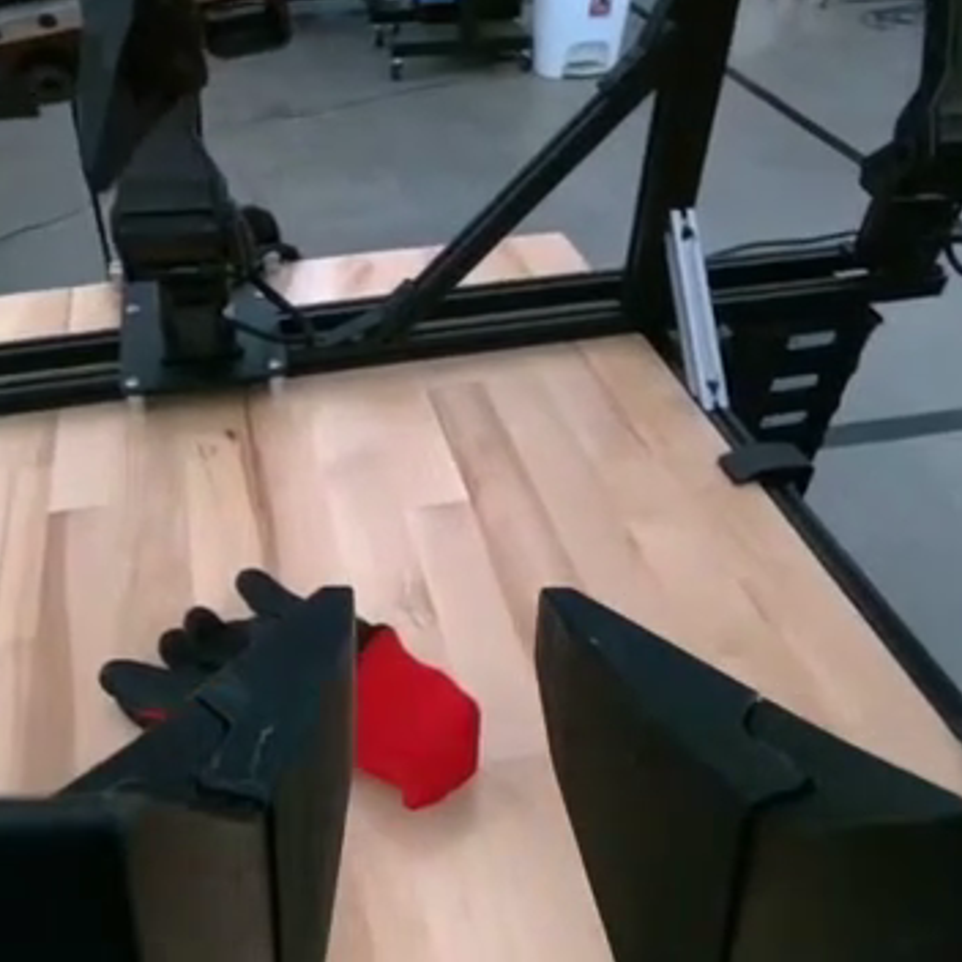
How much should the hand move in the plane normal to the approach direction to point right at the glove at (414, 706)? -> Right by 0.4 in, then down by 7.4 in
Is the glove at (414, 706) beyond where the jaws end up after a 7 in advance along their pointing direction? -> Yep
